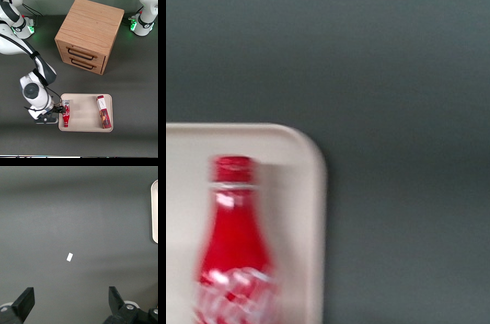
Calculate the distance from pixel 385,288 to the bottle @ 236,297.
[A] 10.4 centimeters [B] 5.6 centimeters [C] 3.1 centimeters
A

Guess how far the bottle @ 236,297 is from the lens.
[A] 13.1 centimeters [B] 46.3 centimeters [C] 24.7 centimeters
C

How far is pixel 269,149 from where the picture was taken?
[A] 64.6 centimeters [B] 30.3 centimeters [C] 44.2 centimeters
B

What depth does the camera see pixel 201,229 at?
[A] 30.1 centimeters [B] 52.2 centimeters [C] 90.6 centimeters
A

